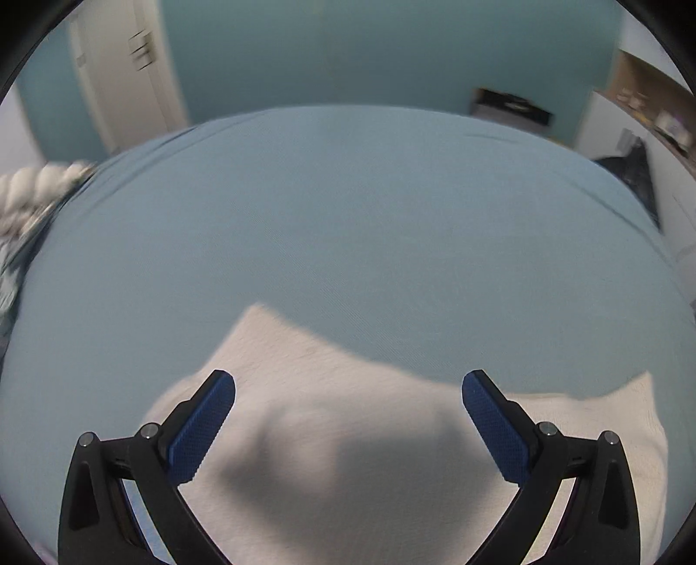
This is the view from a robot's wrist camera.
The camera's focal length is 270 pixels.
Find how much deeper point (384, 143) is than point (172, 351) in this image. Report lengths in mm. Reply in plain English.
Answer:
Point (384, 143) sits deeper in the scene than point (172, 351), by 215 millimetres.
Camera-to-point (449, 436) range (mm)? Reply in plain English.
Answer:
Point (449, 436) lies at roughly 159 millimetres from the camera.
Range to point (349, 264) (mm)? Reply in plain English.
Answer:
The estimated depth of point (349, 264) from the camera is 252 millimetres.
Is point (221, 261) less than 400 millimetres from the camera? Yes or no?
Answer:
yes
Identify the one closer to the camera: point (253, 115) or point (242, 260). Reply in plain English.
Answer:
In this photo, of point (253, 115) and point (242, 260), the one closer to the camera is point (242, 260).
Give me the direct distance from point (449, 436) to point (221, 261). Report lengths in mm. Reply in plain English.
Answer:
Point (449, 436) and point (221, 261) sit about 269 millimetres from each other.
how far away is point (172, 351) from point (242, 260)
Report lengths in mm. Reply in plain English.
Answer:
Point (242, 260) and point (172, 351) are 118 millimetres apart.
